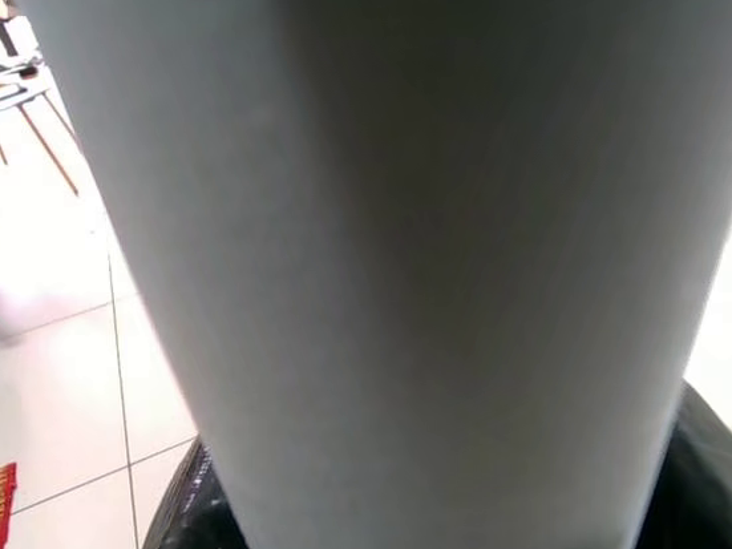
1. depth of pixel (723, 447)
Report lengths in cm. No need to be exact.
About 6 centimetres.
2. Compare the depth of pixel (490, 194) and pixel (230, 544). Which is farther?
Pixel (230, 544).
3. Say the depth of pixel (542, 297). Report lengths in cm. No need to be exact.
About 5 centimetres.
4. What's the as-the-crow-flies distance from pixel (723, 447) to pixel (230, 544)? Report lengths in cm. No need to be exact.
About 6 centimetres.
